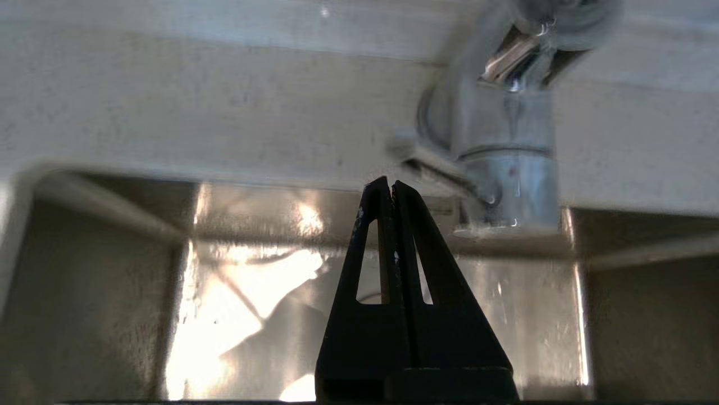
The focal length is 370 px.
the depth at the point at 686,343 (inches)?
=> Maybe 12.0 inches.
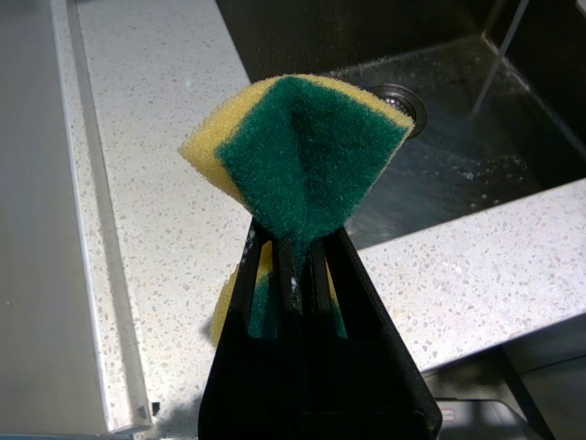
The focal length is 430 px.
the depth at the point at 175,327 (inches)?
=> Maybe 12.0 inches.
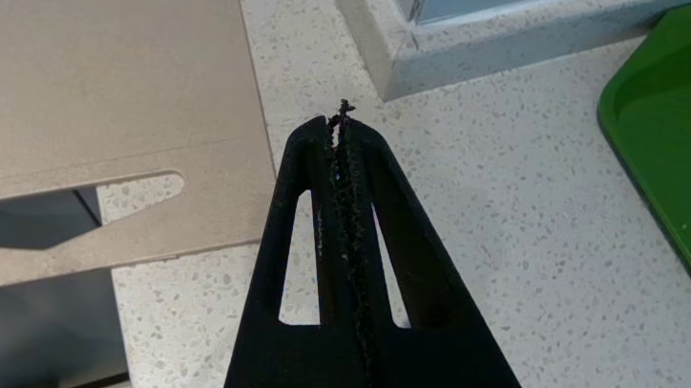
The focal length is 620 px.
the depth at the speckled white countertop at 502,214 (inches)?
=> Maybe 13.5 inches.
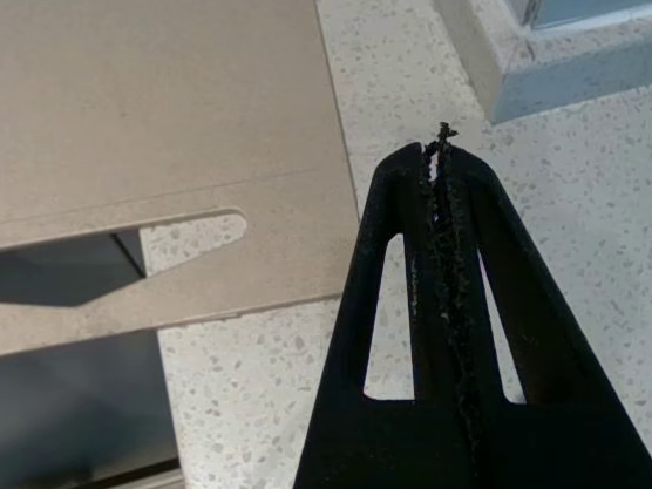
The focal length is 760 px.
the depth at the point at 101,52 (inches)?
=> Maybe 15.5 inches.
